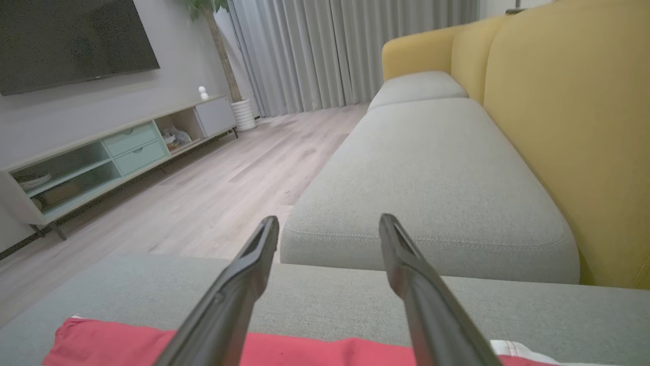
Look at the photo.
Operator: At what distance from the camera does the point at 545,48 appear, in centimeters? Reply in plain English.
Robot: Along the camera's viewing axis, the point at 545,48 is 59.2 centimeters out.
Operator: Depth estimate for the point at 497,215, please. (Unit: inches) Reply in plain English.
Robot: The depth of the point at 497,215 is 16.8 inches.
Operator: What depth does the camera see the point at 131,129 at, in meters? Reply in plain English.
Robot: In this image, the depth of the point at 131,129 is roughly 1.843 meters.
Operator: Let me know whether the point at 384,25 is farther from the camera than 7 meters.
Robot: no
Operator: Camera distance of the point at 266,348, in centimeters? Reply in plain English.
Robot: Seen from the camera, the point at 266,348 lies at a depth of 24.2 centimeters.
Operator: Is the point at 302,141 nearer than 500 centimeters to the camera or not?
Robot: yes
